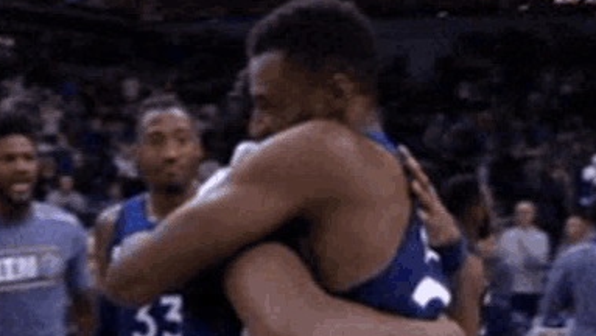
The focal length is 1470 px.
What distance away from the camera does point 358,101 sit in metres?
2.55

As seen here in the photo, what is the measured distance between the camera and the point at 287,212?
2390 millimetres

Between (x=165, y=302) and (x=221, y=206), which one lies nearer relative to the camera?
(x=221, y=206)

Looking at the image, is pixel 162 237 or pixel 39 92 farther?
pixel 39 92

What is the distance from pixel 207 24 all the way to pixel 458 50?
521 centimetres

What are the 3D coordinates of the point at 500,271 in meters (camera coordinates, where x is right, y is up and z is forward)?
(1.41, -0.72, 10.33)

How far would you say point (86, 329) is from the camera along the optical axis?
5.03 meters

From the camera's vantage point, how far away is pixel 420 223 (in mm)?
2616

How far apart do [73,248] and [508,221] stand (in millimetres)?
11669

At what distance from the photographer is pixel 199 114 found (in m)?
24.5

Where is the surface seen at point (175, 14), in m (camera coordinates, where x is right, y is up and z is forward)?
(-2.58, 3.21, 30.77)

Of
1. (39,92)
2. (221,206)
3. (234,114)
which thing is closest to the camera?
(221,206)

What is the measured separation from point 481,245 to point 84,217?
9.28 meters

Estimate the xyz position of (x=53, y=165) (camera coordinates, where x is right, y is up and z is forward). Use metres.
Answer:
(-2.94, 0.03, 17.55)

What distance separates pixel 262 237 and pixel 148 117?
7.12ft

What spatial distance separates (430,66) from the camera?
30.3 meters

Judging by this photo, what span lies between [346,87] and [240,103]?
0.55 meters

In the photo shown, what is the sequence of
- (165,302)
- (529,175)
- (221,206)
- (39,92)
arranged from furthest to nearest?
(39,92) → (529,175) → (165,302) → (221,206)

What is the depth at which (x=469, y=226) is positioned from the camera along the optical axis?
17.8 ft

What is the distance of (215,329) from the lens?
2.60 meters

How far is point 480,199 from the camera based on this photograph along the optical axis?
542 centimetres

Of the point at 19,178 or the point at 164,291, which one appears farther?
the point at 19,178

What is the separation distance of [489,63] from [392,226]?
27.7 metres
